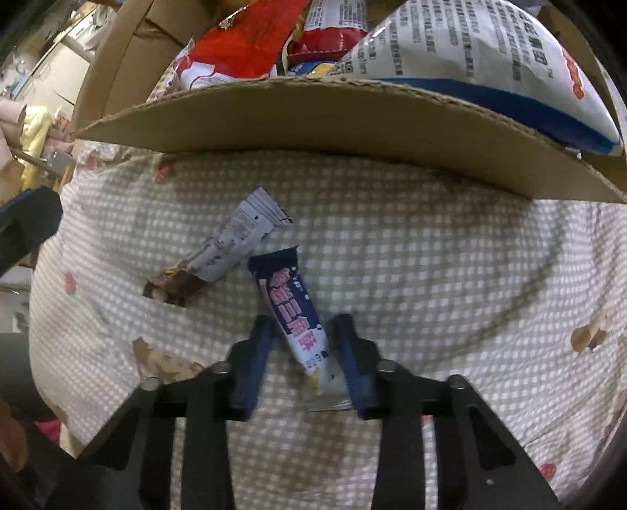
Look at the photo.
how far away is the spot at pixel (413, 287) from the camera in this shot
Tell me briefly.
About 98 mm.

camera to the spot at pixel (456, 379) distance pls
Tell me briefly.
About 67 mm.

Looking at this photo, is the spot at pixel (159, 186) or the spot at pixel (249, 320) farther from where the picture was taken? Answer in a sentence.
The spot at pixel (159, 186) is more distant.

What's the range from the camera to the spot at pixel (349, 227)? Tell me briefly.
Approximately 107 mm.

How far from the camera would you say the spot at pixel (293, 441) is? Tell me briefly.
Somewhere near 100 mm.

Is the spot at pixel (248, 461) nearer than 70 mm to the camera or not?
No.

